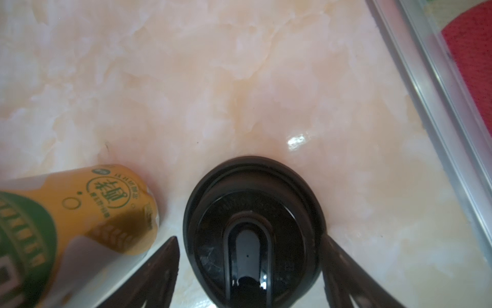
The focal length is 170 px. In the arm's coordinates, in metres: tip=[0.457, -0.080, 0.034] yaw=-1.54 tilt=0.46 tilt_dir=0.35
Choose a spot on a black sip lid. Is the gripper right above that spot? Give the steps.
Black sip lid: at (252, 186)
Where the gripper would land: (246, 244)
Gap right in the image ≈ 0.003 m
Gap up in the image ≈ 0.031 m
Image right, in the arm's axes = (cos(yaw), sin(yaw)) = (cos(-1.54), sin(-1.54)) = (0.031, -1.000)
Image up, in the arm's axes = (-sin(yaw), cos(yaw)) = (1.000, 0.031)
Move = gap right × image right + gap up × image up = 0.003 × (0.031, -1.000) + 0.031 × (1.000, 0.031) = (0.031, -0.002) m
New position = tip + move = (0.457, -0.080) + (0.031, -0.002) = (0.488, -0.082) m
Distance to move = √(0.031² + (-0.002)²) = 0.031 m
Lined up (within 0.02 m)? 0.031 ≥ 0.02, so no
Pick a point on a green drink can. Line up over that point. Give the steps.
Green drink can: at (67, 212)
Where the gripper would land: (246, 244)
Gap right in the image ≈ -0.064 m
Gap up in the image ≈ 0.028 m
Image right, in the arm's axes = (cos(yaw), sin(yaw)) = (cos(-1.54), sin(-1.54)) = (0.031, -1.000)
Image up, in the arm's axes = (-sin(yaw), cos(yaw)) = (1.000, 0.031)
Move = gap right × image right + gap up × image up = -0.064 × (0.031, -1.000) + 0.028 × (1.000, 0.031) = (0.026, 0.065) m
New position = tip + move = (0.457, -0.080) + (0.026, 0.065) = (0.483, -0.015) m
Distance to move = √(0.026² + 0.065²) = 0.070 m
Lined up already (within 0.02 m)? 0.070 ≥ 0.02, so no
